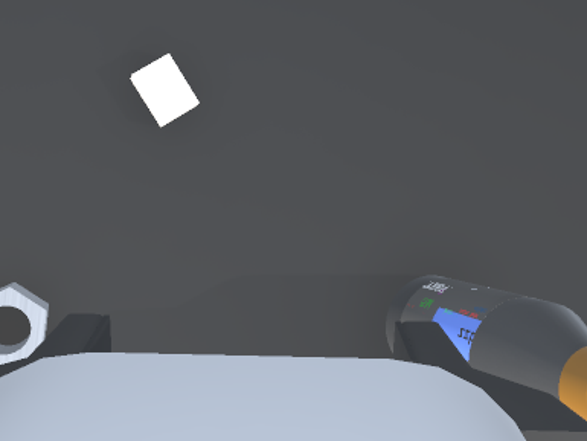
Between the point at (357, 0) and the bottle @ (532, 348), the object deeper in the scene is the point at (357, 0).
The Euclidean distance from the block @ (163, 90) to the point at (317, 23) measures 0.092 meters.
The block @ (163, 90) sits 0.287 meters from the camera.
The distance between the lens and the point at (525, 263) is 0.368 meters.
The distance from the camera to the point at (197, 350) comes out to 0.310 meters.
